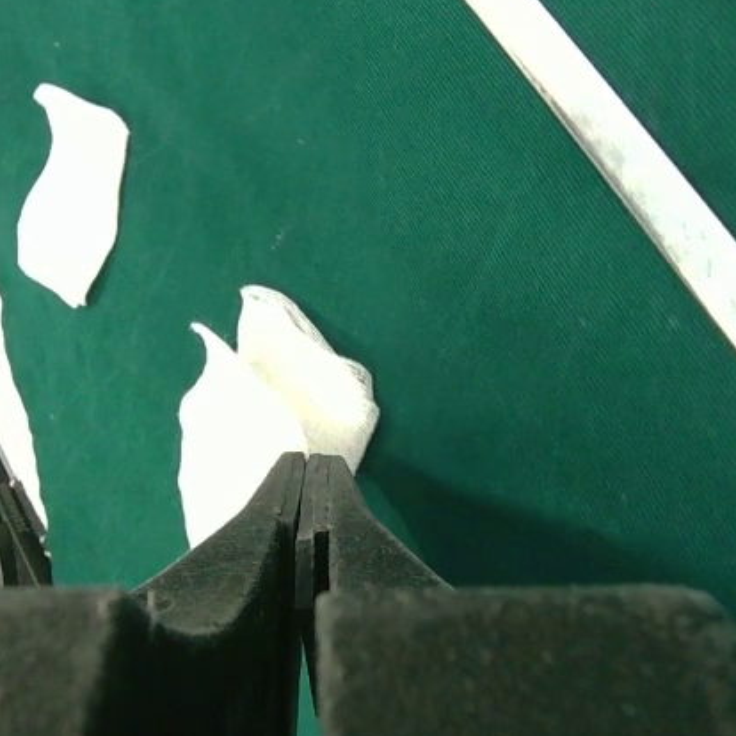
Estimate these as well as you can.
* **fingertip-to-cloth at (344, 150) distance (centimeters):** 6.8
